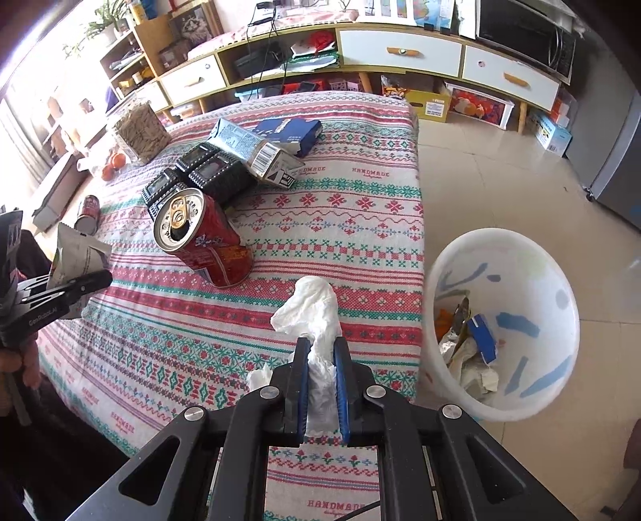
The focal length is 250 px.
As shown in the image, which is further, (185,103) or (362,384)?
(185,103)

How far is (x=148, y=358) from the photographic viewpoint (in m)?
0.184

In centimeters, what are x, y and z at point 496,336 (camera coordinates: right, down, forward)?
(27.2, 8.6, 31.0)

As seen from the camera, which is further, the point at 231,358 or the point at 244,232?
the point at 244,232

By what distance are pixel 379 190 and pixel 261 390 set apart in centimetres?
21.8

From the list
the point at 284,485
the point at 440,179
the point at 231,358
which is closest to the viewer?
the point at 284,485

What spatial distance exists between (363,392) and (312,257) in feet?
0.461

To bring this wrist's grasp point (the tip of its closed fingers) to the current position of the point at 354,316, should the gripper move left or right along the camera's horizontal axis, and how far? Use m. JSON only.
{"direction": "right", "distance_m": 0.023}

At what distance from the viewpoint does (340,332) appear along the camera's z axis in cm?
11.9

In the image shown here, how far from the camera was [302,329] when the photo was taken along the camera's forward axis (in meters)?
0.120

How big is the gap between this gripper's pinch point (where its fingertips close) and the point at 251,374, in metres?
0.045

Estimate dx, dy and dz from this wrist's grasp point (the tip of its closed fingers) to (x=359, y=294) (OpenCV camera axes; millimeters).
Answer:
(28, -27, 62)

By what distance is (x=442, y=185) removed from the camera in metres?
0.624

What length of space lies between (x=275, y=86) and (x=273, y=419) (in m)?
1.200

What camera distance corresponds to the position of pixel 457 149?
27.18 inches

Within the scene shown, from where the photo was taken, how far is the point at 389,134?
28.0 centimetres

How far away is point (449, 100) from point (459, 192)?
463mm

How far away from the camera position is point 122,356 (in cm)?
18.7

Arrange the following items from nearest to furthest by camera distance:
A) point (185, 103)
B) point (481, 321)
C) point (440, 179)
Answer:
point (481, 321) → point (440, 179) → point (185, 103)

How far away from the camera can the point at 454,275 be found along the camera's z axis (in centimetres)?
26.4

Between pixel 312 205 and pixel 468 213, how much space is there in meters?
0.545

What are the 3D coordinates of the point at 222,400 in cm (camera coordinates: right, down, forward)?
(-7.5, 8.9, 16.0)

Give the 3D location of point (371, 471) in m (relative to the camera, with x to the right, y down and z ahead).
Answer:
(0.034, 0.130, 0.130)

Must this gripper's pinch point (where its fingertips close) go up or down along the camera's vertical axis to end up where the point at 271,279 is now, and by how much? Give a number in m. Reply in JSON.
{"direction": "up", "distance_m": 0.038}

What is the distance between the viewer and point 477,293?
30.1 centimetres

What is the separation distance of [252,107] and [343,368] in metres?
0.465

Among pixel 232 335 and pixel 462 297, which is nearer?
pixel 232 335
